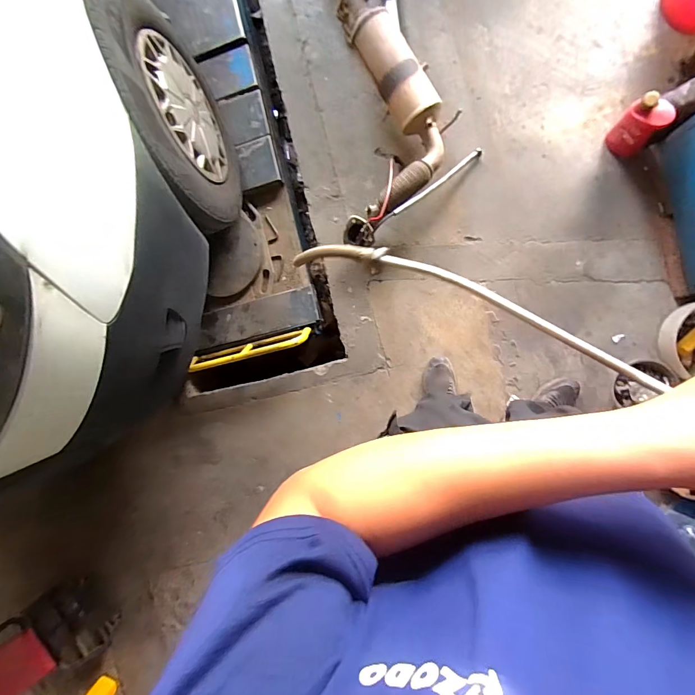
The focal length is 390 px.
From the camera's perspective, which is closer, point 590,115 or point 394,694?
point 394,694

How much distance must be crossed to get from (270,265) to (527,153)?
0.975m

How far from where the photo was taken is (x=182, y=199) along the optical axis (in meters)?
1.021

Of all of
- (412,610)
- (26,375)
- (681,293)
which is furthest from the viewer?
(681,293)

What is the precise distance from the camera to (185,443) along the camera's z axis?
62.71 inches

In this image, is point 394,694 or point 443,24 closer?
point 394,694

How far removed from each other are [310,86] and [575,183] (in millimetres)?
994

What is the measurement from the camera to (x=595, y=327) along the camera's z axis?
4.183 ft

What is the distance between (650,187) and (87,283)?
1.526m

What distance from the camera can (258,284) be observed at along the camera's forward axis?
1500 millimetres

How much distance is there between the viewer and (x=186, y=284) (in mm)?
1043

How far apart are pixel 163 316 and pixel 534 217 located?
119.8 cm

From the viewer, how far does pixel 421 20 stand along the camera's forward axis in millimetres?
1328

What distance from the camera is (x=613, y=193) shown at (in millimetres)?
1235

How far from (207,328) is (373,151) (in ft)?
2.882

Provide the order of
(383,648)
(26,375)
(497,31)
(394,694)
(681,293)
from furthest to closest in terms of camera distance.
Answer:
(497,31), (681,293), (26,375), (383,648), (394,694)

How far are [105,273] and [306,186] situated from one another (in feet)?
2.805

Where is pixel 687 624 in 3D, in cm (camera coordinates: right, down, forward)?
(20.6, 16.8, 23.5)

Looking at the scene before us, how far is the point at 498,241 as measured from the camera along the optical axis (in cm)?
132.1

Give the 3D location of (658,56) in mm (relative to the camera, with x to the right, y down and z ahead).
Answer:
(977, -914, 1220)

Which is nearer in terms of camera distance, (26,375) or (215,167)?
(26,375)

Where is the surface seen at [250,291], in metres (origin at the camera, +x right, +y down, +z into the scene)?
(-0.373, -0.215, 1.494)

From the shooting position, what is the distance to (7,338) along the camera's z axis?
66.1cm
